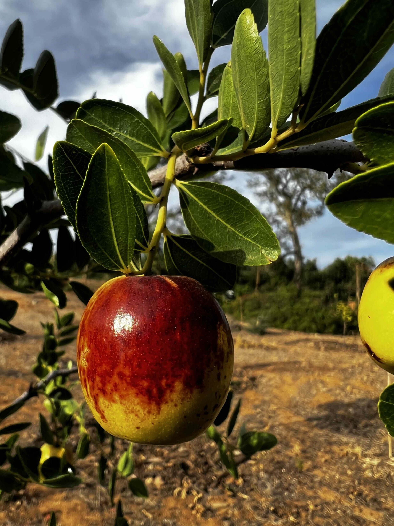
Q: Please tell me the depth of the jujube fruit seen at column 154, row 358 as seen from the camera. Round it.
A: 0.14 m
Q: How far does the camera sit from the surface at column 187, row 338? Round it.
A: 0.14 m
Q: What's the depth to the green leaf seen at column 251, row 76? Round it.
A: 0.13 m
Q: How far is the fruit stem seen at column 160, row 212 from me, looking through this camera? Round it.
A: 0.16 m
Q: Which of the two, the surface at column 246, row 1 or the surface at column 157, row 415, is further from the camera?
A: the surface at column 246, row 1
